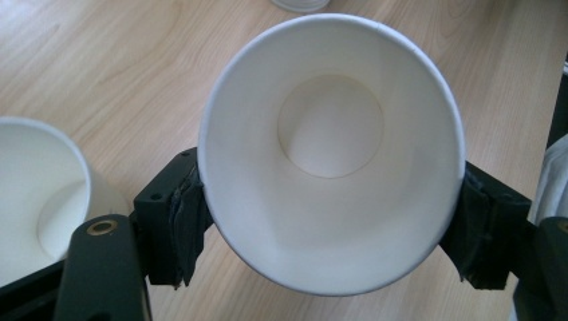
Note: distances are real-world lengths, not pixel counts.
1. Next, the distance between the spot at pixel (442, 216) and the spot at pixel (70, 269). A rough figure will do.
Around 90 mm
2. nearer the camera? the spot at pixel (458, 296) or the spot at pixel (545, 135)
The spot at pixel (458, 296)
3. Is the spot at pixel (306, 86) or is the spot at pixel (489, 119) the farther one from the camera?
The spot at pixel (489, 119)
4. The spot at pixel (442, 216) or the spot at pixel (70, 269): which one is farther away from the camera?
The spot at pixel (442, 216)
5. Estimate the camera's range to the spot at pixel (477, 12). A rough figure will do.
Around 302 mm
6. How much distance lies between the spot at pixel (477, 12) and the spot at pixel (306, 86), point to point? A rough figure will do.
Around 290 mm
